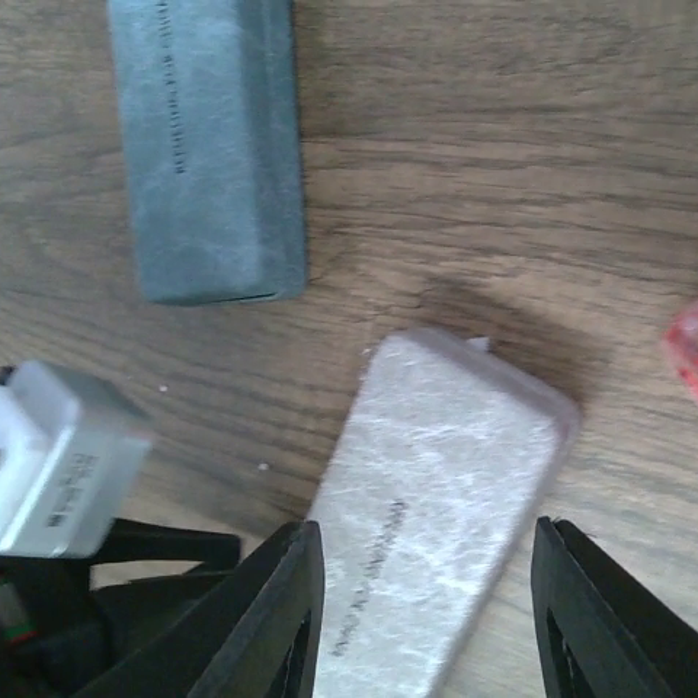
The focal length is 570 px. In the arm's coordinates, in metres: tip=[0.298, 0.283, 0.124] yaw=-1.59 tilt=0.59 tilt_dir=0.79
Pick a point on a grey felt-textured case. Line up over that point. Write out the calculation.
Grey felt-textured case: pixel (205, 66)
Where the gripper would land: (540, 458)
Error right in the image ≈ -0.124 m
Error up in the image ≈ 0.133 m
Image right, in the arm's axes = (cos(yaw), sin(yaw)) = (cos(-1.59), sin(-1.59)) = (-0.019, -1.000)
Image up, in the arm's axes = (-sin(yaw), cos(yaw)) = (1.000, -0.019)
Move = error right * image right + error up * image up = -0.124 * (-0.019, -1.000) + 0.133 * (1.000, -0.019) = (0.135, 0.121) m
New position = tip + move = (0.298, 0.283) + (0.135, 0.121) = (0.433, 0.404) m
Distance to move = sqrt(0.135^2 + 0.121^2) = 0.181 m
Lined up already (within 0.02 m)? 0.181 >= 0.02, so no
